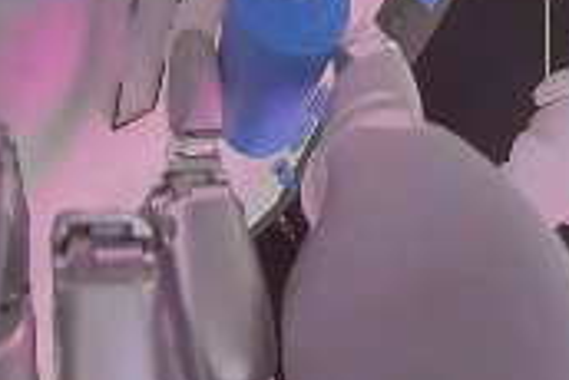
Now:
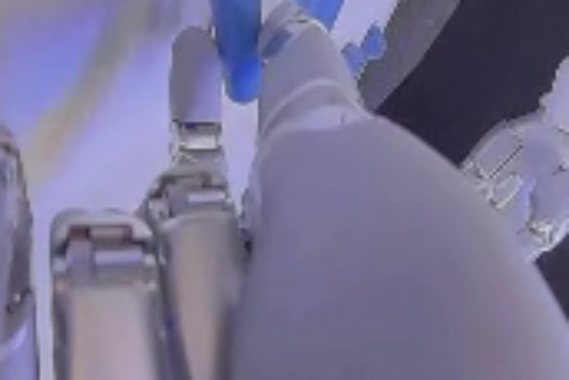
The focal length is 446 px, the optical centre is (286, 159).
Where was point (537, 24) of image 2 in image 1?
[491, 95]
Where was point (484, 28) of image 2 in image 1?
[441, 87]
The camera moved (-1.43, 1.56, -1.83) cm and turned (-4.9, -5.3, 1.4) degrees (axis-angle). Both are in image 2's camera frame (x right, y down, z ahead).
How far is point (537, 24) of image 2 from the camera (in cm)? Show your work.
In image 1: (491, 95)
Lens distortion: too large to triangulate
Depth by eye ~ 70.4 cm
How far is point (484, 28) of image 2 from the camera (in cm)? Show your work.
In image 1: (441, 87)
Lens distortion: too large to triangulate
Depth by eye ~ 75.9 cm
